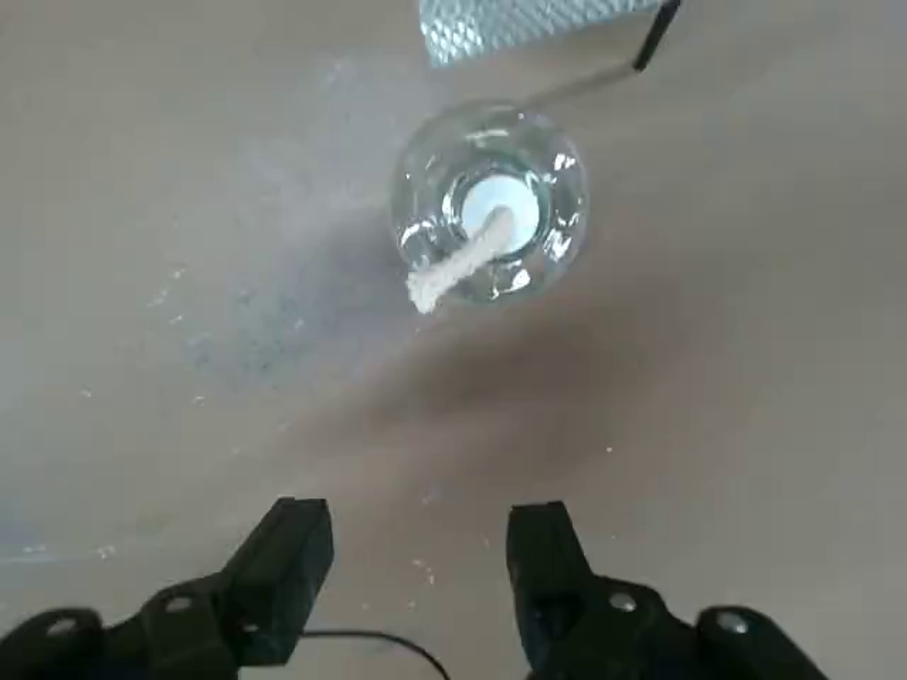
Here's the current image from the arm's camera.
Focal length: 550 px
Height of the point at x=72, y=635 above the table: 7.6 in
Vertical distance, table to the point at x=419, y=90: 0.0 in
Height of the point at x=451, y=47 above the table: 5.1 in
